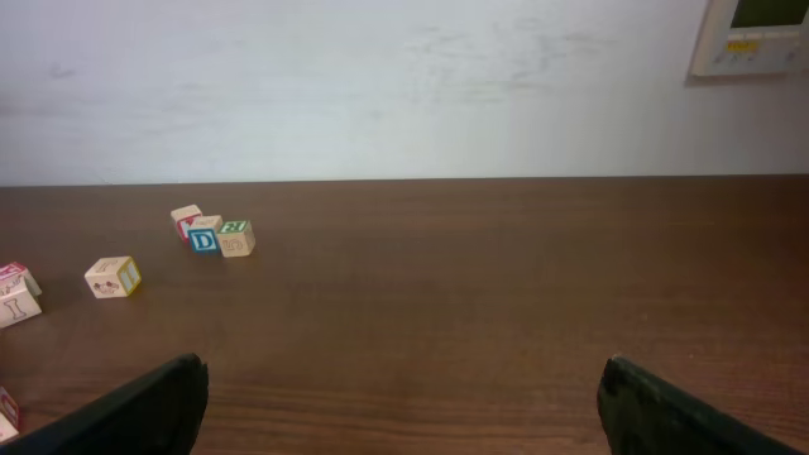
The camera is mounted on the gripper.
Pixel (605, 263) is 0 millimetres above the work surface.
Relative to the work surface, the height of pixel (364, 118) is 93 millimetres.
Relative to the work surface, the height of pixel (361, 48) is 186 millimetres.
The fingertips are 168 millimetres off the work surface.
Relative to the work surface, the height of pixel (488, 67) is 156 millimetres.
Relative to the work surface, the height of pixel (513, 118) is 87 millimetres.
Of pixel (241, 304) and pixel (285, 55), pixel (285, 55) is higher.
